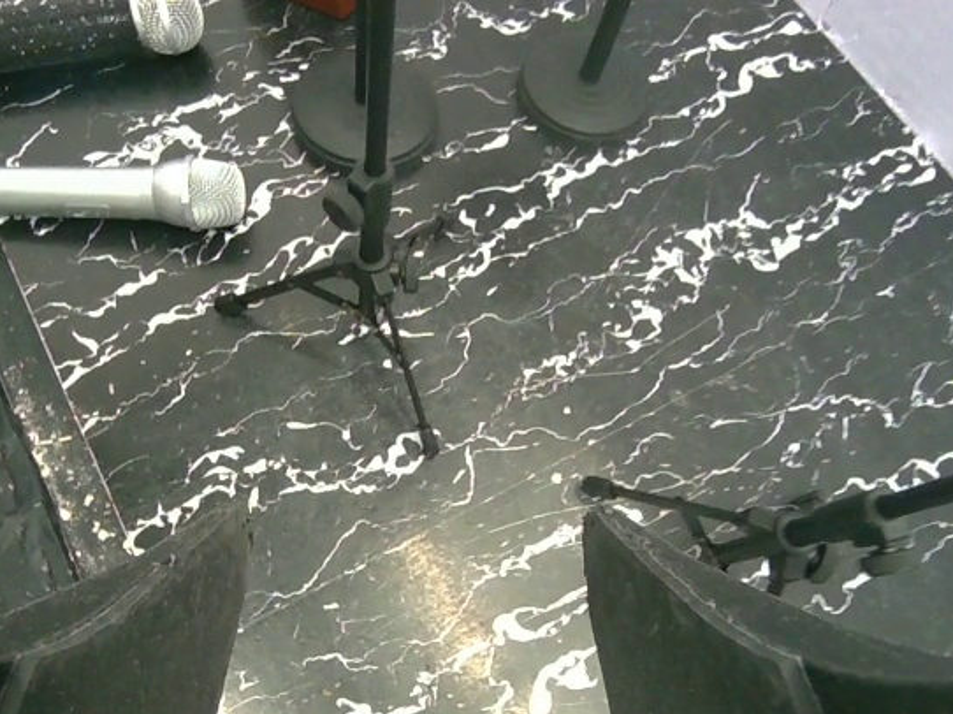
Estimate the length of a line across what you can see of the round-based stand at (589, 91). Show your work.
Physical size ≈ 10.2 cm
Opposite edges: (529, 58), (639, 120)
Apparent size = √((639 - 529)² + (120 - 58)²) = 126 px
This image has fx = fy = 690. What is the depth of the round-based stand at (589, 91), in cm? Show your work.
Distance from the camera = focal length · physical size / apparent size = 690 · 10.2 / 126 = 55.9 cm
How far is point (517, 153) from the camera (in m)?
0.540
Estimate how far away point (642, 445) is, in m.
0.469
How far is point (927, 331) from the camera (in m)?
0.521
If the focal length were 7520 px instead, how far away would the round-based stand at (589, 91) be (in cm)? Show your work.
Distance from the camera = focal length · physical size / apparent size = 7520 · 10.2 / 126 = 608.8 cm
